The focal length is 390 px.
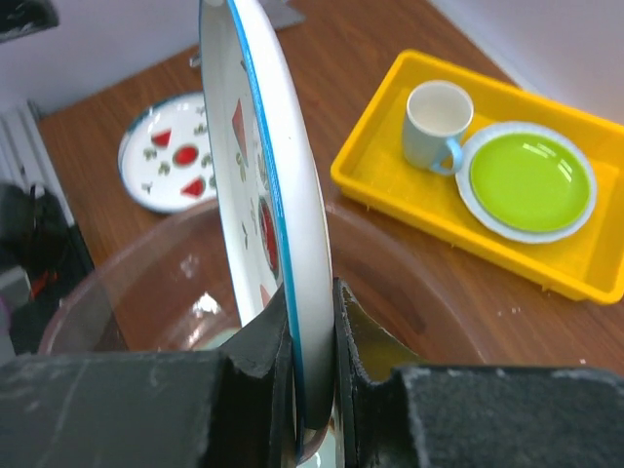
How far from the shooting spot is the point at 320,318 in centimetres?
9.2

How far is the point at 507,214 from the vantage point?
49.3 cm

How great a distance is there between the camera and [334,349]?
0.319 feet

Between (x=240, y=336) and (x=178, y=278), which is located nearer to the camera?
(x=240, y=336)

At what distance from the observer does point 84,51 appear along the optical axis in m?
0.612

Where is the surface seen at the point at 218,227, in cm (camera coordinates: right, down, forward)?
(-11.0, -1.3, 41.8)

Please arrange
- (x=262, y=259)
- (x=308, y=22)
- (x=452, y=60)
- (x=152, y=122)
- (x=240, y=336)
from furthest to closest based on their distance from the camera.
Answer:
(x=308, y=22) → (x=452, y=60) → (x=152, y=122) → (x=262, y=259) → (x=240, y=336)

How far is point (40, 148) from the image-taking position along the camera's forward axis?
2.012 ft

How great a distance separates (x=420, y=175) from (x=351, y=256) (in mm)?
208

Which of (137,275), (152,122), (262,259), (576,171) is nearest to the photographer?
(262,259)

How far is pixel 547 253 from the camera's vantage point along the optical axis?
0.504 m

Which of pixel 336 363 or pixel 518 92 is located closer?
pixel 336 363

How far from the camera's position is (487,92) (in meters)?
0.547

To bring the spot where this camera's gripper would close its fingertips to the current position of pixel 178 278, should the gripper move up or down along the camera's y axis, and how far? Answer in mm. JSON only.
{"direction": "down", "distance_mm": 29}

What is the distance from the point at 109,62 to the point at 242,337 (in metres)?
0.728

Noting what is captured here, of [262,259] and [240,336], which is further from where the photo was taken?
[262,259]

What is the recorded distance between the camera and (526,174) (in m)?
0.512

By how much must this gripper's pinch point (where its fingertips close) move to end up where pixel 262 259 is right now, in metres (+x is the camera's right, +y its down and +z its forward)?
(-0.033, -0.006, 0.083)

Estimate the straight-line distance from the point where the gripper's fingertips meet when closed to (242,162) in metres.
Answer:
0.116

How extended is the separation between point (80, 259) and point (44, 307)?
76mm

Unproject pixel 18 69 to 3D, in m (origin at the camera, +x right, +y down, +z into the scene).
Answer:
(-0.470, -0.265, 0.591)

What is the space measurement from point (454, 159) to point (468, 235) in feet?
0.305

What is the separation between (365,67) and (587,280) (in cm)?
45.8

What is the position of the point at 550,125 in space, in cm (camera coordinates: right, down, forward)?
(32.8, -16.3, 53.9)

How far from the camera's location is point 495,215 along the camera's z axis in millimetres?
486

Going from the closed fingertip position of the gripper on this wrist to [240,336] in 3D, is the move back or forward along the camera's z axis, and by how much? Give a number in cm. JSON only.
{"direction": "back", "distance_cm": 6.1}

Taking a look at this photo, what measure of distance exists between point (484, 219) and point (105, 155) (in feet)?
1.879
